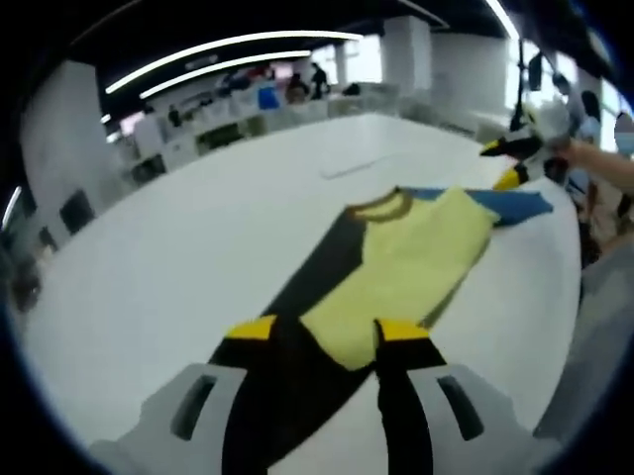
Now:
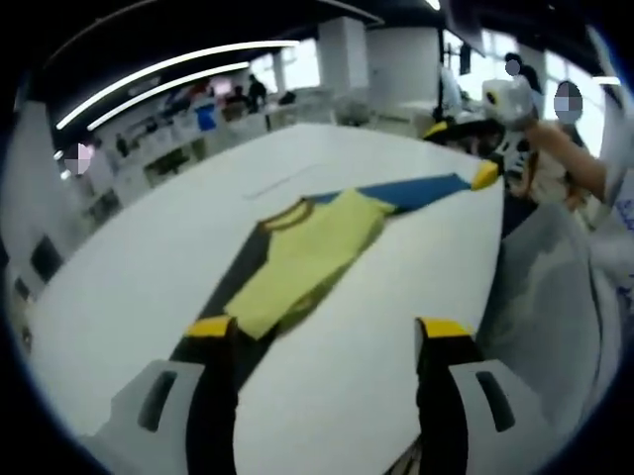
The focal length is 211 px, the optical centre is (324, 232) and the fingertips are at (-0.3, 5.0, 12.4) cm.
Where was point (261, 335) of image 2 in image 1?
[359, 366]
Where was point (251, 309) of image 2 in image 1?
[342, 325]
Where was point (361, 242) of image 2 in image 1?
[473, 254]
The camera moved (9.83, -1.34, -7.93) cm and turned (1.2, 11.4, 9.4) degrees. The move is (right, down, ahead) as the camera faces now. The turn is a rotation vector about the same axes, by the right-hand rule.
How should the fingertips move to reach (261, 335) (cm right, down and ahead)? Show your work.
In image 1: (359, 366)
Lens distortion: too large to triangulate
Estimated depth ≈ 23.4 cm
Right of the camera ≈ -7.9 cm
Down from the camera ≈ 12.9 cm
Offset = (right, down, depth) - fingertips = (-7.9, 12.9, 23.4) - (-0.3, 5.0, 12.4) = (-7.6, 7.9, 11.0) cm
Would the fingertips close on that exact spot? no
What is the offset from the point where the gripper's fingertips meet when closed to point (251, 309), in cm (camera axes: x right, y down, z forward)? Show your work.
In image 1: (342, 325)
Lens distortion: too large to triangulate
Estimated depth ≈ 25.3 cm
Right of the camera ≈ -9.7 cm
Down from the camera ≈ 10.1 cm
Offset = (right, down, depth) - fingertips = (-9.7, 10.1, 25.3) - (-0.3, 5.0, 12.4) = (-9.4, 5.1, 12.9) cm
Would the fingertips close on that exact spot? no
